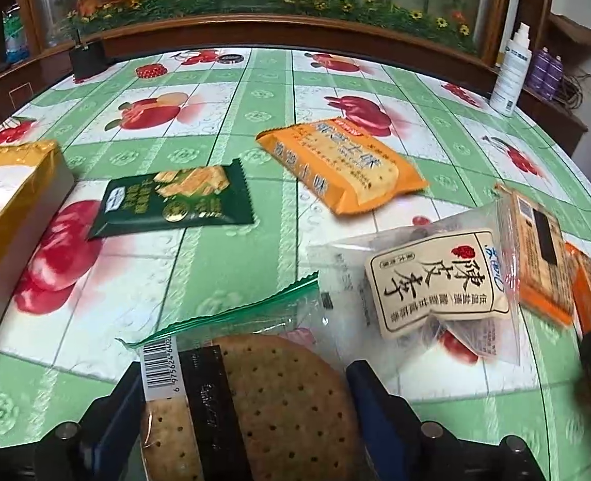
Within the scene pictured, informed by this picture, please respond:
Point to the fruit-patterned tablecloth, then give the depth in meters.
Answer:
[212,279], 0.141 meters

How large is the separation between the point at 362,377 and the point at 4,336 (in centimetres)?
16.4

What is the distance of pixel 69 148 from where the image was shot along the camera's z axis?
217mm

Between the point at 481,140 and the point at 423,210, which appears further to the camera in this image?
the point at 481,140

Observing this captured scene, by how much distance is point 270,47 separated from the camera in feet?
1.40

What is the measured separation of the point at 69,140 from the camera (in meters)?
0.23

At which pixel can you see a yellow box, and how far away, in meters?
[6, 170], 0.162 meters

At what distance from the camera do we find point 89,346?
109mm

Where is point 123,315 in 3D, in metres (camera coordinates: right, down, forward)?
(-0.076, 0.032, 0.123)

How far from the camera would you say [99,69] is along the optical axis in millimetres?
373

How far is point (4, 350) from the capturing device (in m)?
0.10

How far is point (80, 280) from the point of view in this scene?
0.13 metres

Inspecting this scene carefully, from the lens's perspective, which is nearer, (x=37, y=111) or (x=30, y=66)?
(x=37, y=111)

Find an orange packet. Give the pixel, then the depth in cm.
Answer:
[341,165], 18.1 cm

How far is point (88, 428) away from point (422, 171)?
0.25 m

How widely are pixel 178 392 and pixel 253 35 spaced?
1.13 meters

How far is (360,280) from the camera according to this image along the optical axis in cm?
15.0

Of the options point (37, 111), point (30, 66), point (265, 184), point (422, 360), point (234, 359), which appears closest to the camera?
point (234, 359)

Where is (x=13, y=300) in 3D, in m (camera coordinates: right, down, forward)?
(-0.146, 0.027, 0.115)

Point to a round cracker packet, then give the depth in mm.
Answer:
[264, 434], 80 mm

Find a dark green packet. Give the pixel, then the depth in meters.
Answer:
(176, 199), 0.164 meters

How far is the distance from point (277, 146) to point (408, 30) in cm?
112.5
